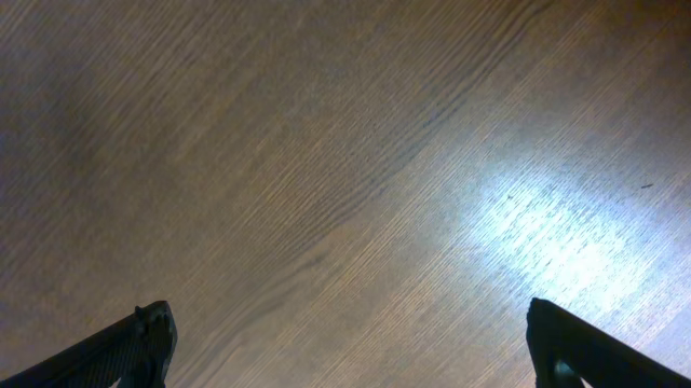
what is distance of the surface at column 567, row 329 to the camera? That's 7.8 centimeters.
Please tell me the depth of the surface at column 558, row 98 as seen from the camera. Approximately 28.2 centimeters.
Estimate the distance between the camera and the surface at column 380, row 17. 26.1 centimeters or so.
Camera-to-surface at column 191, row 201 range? Maybe 26.8 centimeters.
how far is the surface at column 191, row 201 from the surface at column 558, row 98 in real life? That's roughly 30.4 centimeters.
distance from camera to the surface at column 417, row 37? 26.5 centimeters, roughly.
